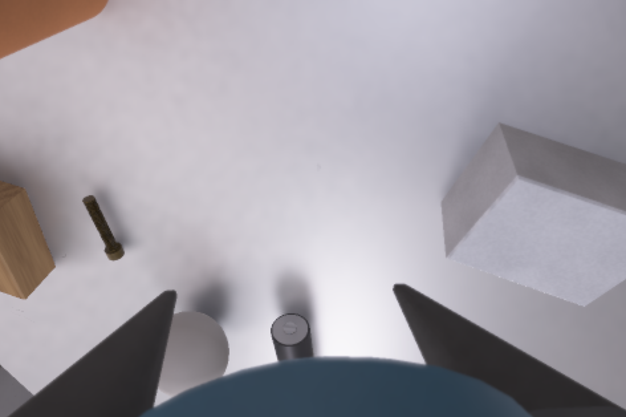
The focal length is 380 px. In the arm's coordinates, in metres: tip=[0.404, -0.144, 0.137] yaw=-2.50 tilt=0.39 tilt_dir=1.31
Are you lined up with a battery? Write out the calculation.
Battery: at (292, 337)
Where the gripper would land: (313, 200)
Gap right in the picture ≈ -0.001 m
Gap up in the picture ≈ -0.078 m
Picture right, in the arm's axes = (cos(yaw), sin(yaw)) = (cos(-2.50), sin(-2.50)) = (-0.801, -0.598)
Picture up, in the arm's axes = (-sin(yaw), cos(yaw)) = (0.598, -0.801)
Move = gap right × picture right + gap up × picture up = -0.001 × (-0.801, -0.598) + (-0.078) × (0.598, -0.801) = (-0.046, 0.063) m
Goal = tip + move = (0.404, -0.144) + (-0.046, 0.063) = (0.358, -0.081) m
Length of the move = √((-0.046)² + 0.063²) = 0.078 m
Lined up (within 0.02 m)? 0.078 ≥ 0.02, so no
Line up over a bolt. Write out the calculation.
Bolt: at (104, 227)
Where the gripper would land: (313, 200)
Gap right in the picture ≈ -0.104 m
Gap up in the picture ≈ -0.036 m
Picture right, in the arm's axes = (cos(yaw), sin(yaw)) = (cos(-2.50), sin(-2.50)) = (-0.801, -0.598)
Picture up, in the arm's axes = (-sin(yaw), cos(yaw)) = (0.598, -0.801)
Move = gap right × picture right + gap up × picture up = -0.104 × (-0.801, -0.598) + (-0.036) × (0.598, -0.801) = (0.062, 0.091) m
Goal = tip + move = (0.404, -0.144) + (0.062, 0.091) = (0.466, -0.053) m
Length of the move = √(0.062² + 0.091²) = 0.110 m
Already lined up (within 0.02 m)? 0.110 ≥ 0.02, so no
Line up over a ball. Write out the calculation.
Ball: at (192, 352)
Where the gripper would land: (313, 200)
Gap right in the picture ≈ -0.050 m
Gap up in the picture ≈ -0.087 m
Picture right, in the arm's axes = (cos(yaw), sin(yaw)) = (cos(-2.50), sin(-2.50)) = (-0.801, -0.598)
Picture up, in the arm's axes = (-sin(yaw), cos(yaw)) = (0.598, -0.801)
Move = gap right × picture right + gap up × picture up = -0.050 × (-0.801, -0.598) + (-0.087) × (0.598, -0.801) = (-0.012, 0.100) m
Goal = tip + move = (0.404, -0.144) + (-0.012, 0.100) = (0.392, -0.044) m
Length of the move = √((-0.012)² + 0.100²) = 0.101 m
Already lined up (within 0.02 m)? 0.101 ≥ 0.02, so no
